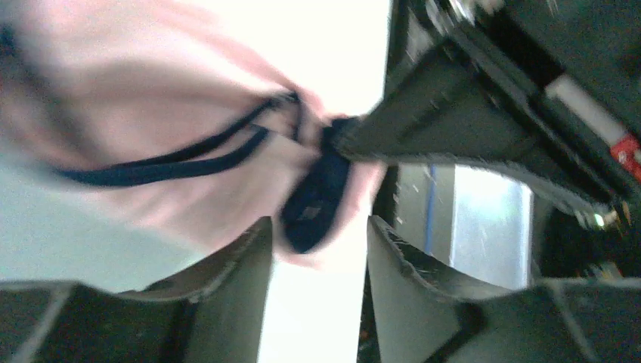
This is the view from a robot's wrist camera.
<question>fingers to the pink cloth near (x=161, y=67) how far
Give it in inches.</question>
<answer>3.7 inches, roughly.</answer>
